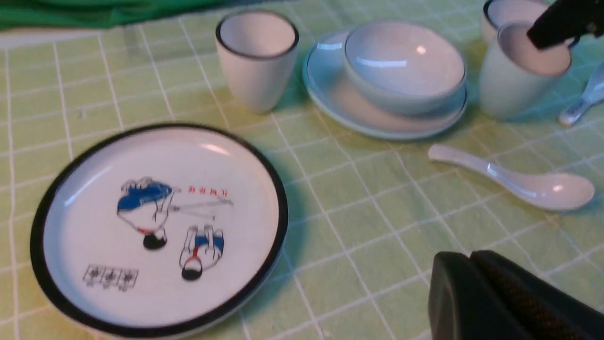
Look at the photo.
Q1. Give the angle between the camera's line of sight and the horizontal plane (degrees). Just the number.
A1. 50

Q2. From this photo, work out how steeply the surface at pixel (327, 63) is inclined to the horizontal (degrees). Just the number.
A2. 17

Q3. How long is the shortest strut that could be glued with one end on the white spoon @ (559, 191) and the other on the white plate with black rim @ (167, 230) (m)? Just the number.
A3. 0.16

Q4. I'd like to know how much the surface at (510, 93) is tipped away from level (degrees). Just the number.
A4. 74

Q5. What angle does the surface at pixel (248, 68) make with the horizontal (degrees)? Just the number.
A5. 84

